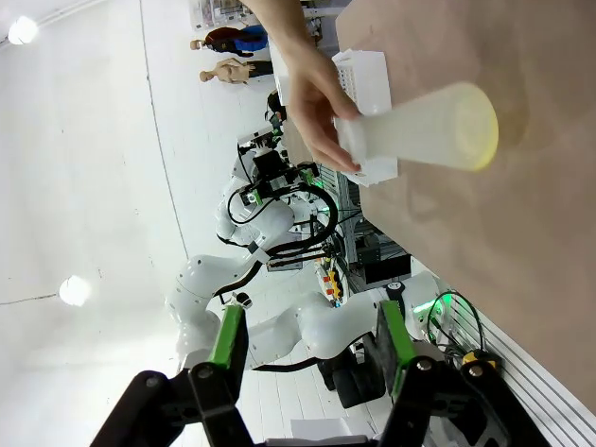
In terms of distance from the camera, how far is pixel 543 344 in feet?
1.086

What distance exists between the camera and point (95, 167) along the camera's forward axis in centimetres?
374.3

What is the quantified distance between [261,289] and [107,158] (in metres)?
2.537

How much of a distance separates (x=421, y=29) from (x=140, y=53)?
4.044m

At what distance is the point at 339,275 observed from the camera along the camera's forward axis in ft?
7.035

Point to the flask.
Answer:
(419, 134)

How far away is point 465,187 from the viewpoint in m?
0.469

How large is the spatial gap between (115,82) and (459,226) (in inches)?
166.78

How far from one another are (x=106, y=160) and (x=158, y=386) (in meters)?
4.418

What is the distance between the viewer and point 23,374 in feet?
10.099

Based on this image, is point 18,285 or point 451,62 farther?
point 18,285

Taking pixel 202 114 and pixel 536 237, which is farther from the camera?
pixel 202 114

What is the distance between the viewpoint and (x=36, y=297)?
3935 millimetres

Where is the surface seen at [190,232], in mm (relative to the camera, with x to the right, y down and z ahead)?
(-1382, 118, 4284)

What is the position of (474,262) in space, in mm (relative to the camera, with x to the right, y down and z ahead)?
(271, 58, 479)

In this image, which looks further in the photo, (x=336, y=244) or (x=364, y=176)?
(x=336, y=244)

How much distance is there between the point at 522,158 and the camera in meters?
0.336

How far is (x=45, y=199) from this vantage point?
3.665m
